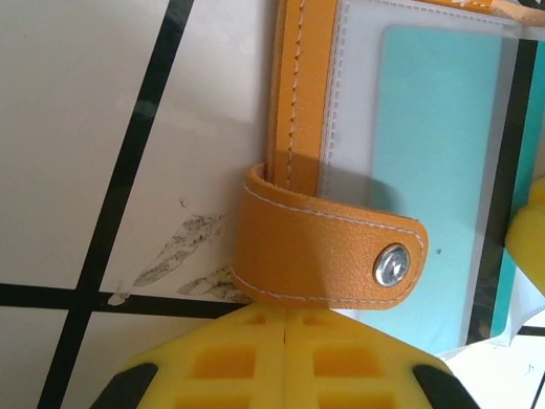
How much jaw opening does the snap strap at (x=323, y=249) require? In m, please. 0.021 metres
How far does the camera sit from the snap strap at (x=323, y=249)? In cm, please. 7.9 centimetres
